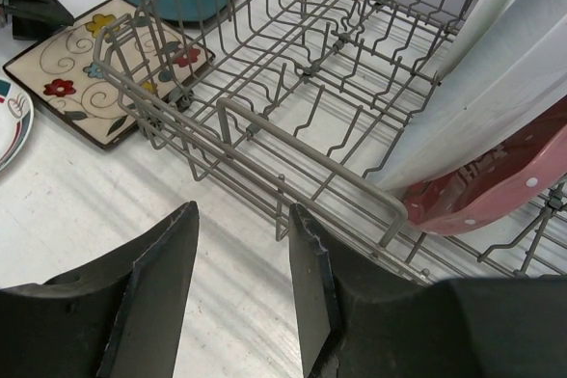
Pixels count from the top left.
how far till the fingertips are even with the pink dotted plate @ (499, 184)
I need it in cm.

6.7

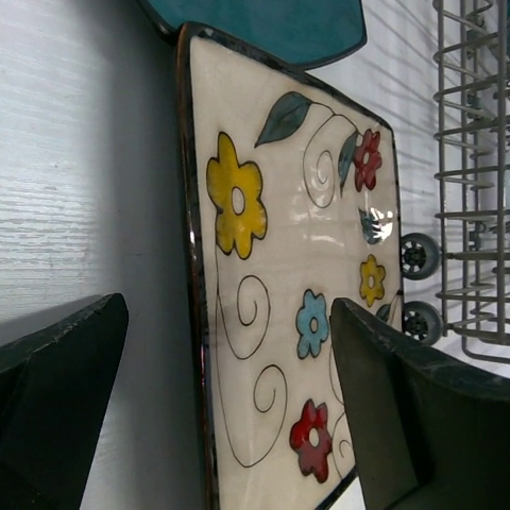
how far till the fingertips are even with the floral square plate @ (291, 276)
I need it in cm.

4.1

